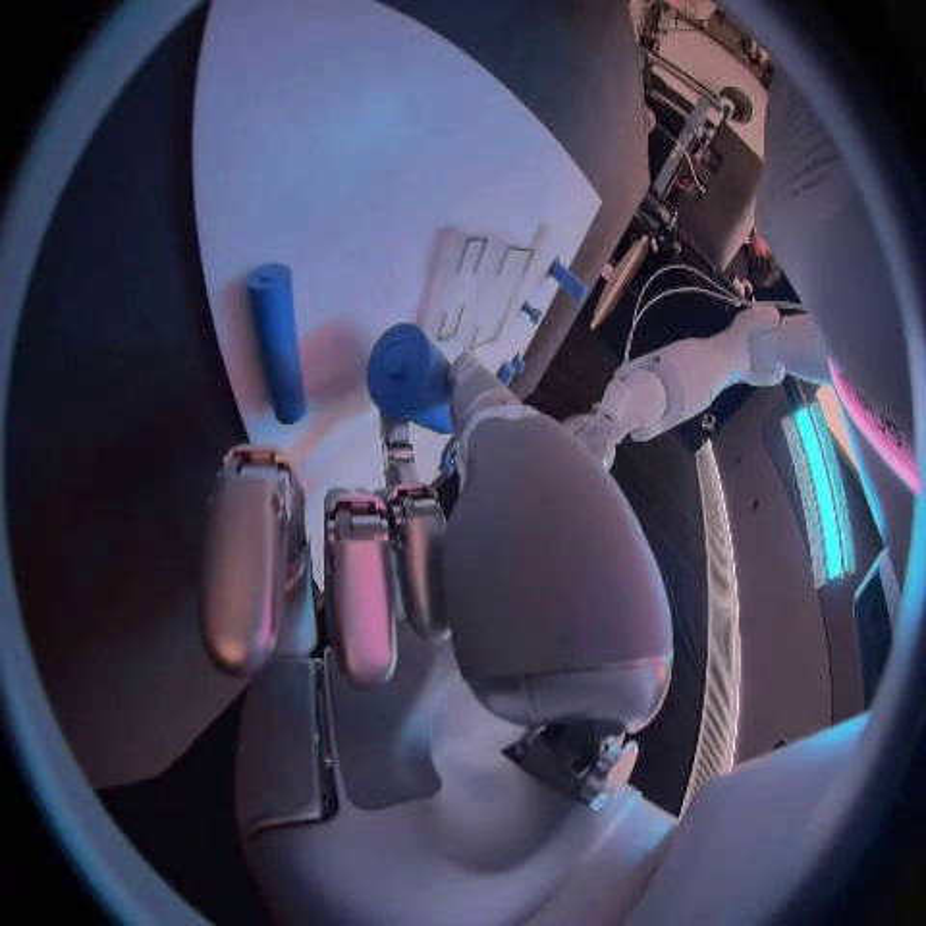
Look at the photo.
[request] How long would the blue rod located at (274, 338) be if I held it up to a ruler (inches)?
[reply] Around 1.9 in long.
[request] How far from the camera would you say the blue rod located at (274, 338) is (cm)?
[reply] 6.6 cm or so.
